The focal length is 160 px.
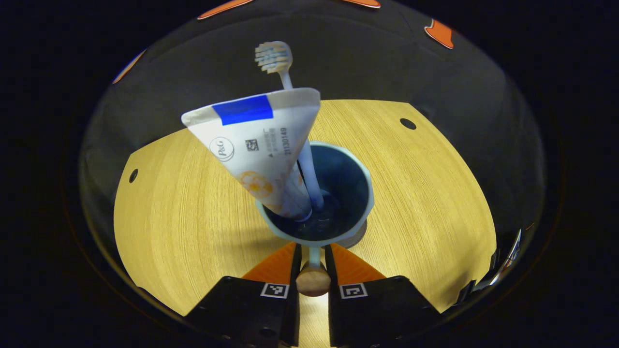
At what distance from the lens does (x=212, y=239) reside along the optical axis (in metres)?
0.209

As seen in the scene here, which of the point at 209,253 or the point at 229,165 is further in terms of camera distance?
the point at 209,253

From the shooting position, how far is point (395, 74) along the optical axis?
30.8cm

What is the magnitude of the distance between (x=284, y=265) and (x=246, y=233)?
15.3 centimetres

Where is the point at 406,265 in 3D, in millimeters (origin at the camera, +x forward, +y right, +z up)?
(192, 173, -181)

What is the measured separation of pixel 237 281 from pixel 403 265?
26.8 centimetres

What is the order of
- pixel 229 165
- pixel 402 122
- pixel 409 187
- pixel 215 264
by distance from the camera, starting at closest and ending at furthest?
pixel 229 165, pixel 215 264, pixel 409 187, pixel 402 122

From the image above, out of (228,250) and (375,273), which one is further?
(228,250)

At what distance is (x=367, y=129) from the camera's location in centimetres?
36.3

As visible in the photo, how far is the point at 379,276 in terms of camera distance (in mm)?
74

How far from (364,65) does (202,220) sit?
549 mm

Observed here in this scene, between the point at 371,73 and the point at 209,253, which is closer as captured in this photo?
the point at 209,253

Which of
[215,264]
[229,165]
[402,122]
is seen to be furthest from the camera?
[402,122]

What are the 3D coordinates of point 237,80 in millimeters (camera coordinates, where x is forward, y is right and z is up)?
(267, -171, 258)

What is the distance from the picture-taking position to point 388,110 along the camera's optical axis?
16.84 inches

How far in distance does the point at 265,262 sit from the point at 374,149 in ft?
1.060

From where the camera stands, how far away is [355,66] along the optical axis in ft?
0.963

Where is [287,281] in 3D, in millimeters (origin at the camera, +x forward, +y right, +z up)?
(76, -14, -75)

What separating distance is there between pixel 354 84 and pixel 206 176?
1.508ft

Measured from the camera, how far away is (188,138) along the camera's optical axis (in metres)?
0.335

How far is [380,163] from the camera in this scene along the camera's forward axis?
0.990 feet

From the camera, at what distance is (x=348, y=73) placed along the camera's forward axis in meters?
0.314

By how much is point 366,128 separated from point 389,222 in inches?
10.49
